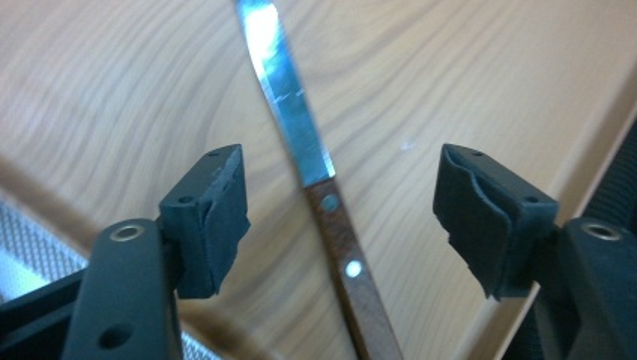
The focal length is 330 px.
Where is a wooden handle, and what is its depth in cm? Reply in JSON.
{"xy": [361, 303], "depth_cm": 13.7}
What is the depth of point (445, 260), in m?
0.150
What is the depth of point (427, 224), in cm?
15.0
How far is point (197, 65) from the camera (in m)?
0.134
